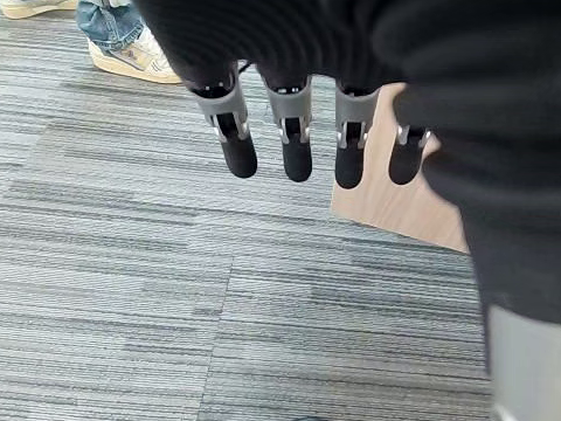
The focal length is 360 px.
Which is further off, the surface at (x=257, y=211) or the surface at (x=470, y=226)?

the surface at (x=257, y=211)

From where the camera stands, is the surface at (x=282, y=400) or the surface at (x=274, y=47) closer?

the surface at (x=274, y=47)

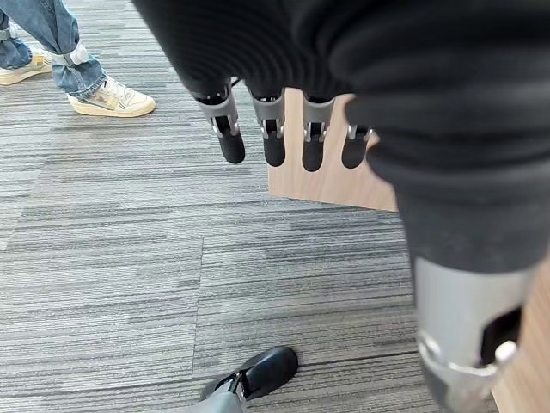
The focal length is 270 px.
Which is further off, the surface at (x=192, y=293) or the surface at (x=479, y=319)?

the surface at (x=192, y=293)

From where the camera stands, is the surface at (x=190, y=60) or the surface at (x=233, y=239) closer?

the surface at (x=190, y=60)

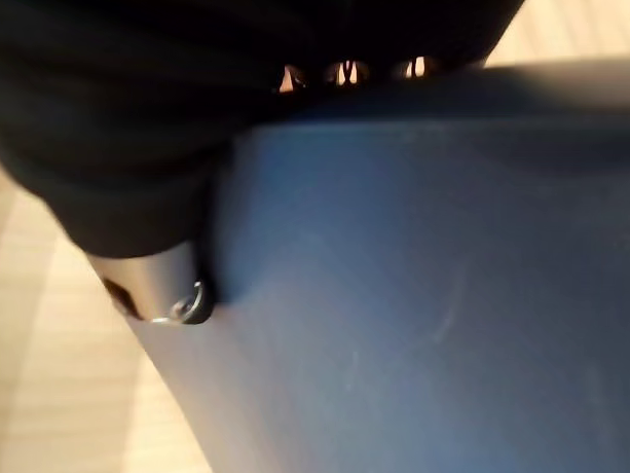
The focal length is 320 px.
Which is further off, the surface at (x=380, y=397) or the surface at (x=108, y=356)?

the surface at (x=108, y=356)

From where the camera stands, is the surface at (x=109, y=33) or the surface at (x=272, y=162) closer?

the surface at (x=109, y=33)

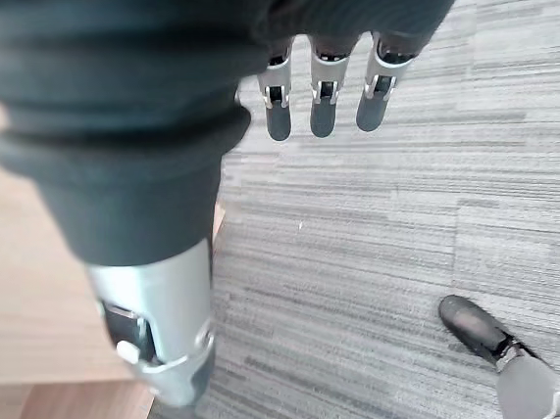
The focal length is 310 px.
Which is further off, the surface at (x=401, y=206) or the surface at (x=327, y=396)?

the surface at (x=401, y=206)

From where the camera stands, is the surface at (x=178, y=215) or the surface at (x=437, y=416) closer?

the surface at (x=178, y=215)

